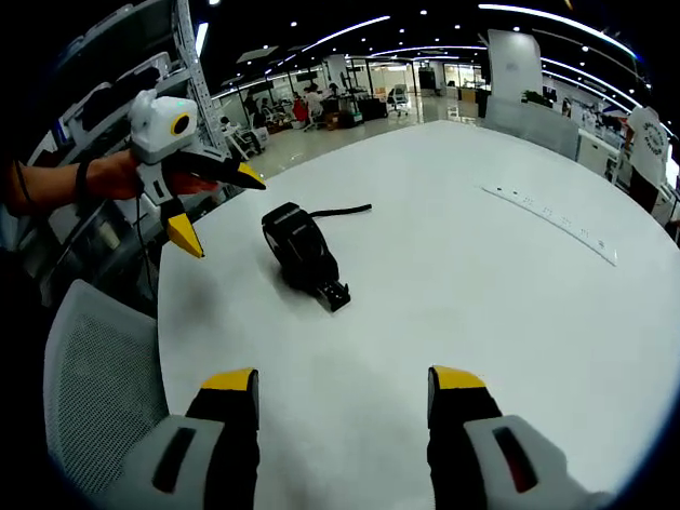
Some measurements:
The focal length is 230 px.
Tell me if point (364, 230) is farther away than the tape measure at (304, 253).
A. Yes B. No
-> A.
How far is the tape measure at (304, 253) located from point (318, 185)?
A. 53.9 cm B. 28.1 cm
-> B.
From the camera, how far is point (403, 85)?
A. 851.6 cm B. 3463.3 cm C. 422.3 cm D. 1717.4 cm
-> C.
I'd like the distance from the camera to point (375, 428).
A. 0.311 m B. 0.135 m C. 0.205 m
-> B.
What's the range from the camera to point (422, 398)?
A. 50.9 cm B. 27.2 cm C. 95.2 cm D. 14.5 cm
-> D.
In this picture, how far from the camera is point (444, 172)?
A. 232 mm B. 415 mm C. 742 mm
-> B.
